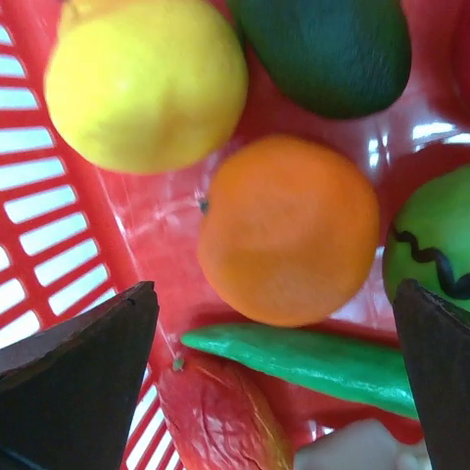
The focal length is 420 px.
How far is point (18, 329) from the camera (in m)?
0.17
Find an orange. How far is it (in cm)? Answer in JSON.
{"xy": [291, 220], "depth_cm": 14.2}
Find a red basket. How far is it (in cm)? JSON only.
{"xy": [11, 234], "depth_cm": 17.0}
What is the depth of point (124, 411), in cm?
11.7
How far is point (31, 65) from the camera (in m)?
0.20
